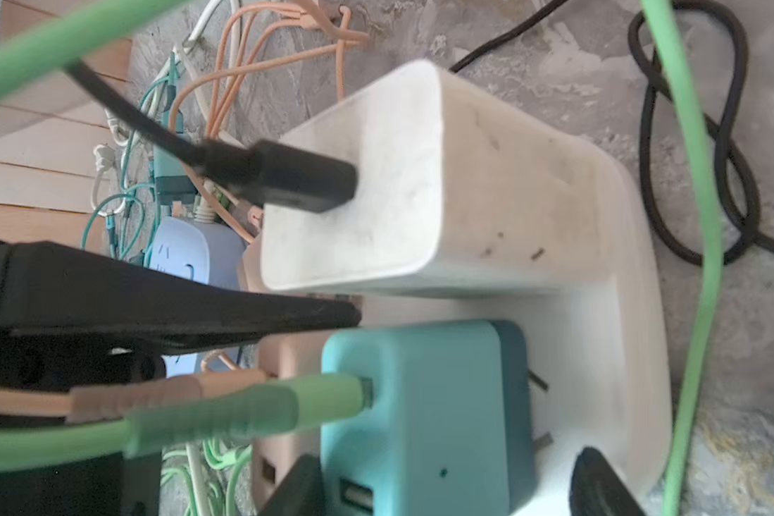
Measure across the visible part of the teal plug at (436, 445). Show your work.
Actual span ~ 4.8 cm
Endpoints: (321, 454), (532, 439)
Span in pixels = sqrt((532 - 321)**2 + (454 - 439)**2) = 212 px
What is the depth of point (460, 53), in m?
0.189
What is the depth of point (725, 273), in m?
0.116
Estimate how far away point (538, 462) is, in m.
0.114
